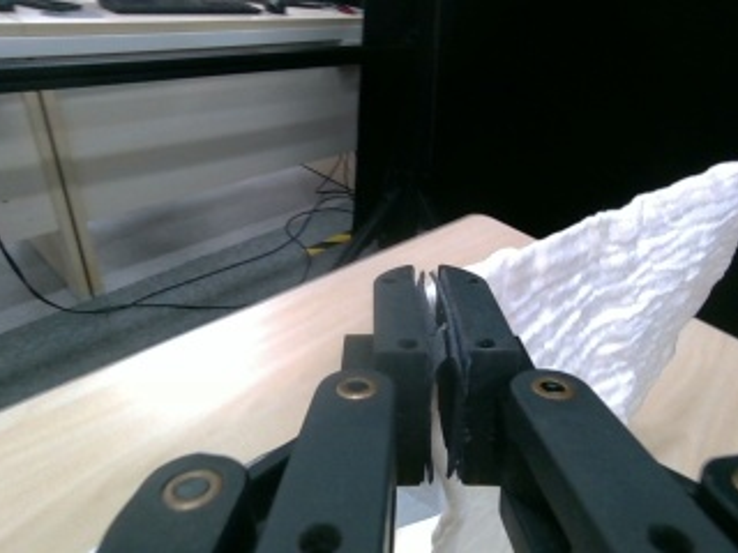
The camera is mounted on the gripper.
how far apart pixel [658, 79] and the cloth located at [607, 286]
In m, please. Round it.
0.88 m
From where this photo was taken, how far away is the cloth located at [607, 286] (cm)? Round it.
22 cm
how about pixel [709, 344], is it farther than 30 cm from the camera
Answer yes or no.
yes
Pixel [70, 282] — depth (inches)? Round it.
55 in
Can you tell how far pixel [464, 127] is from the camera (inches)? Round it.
49 in
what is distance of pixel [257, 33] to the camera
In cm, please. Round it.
128 cm
